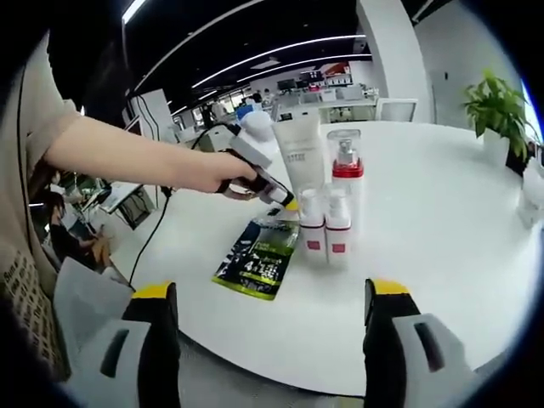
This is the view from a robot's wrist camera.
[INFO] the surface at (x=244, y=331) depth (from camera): 0.181 m
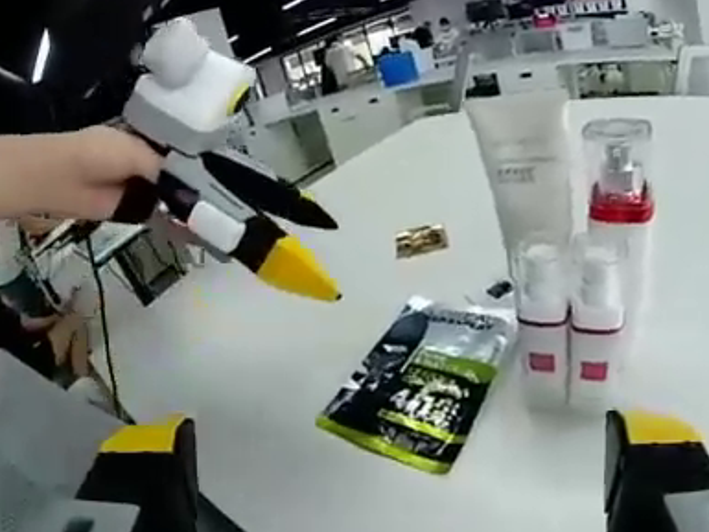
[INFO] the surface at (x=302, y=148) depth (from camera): 3.872 m
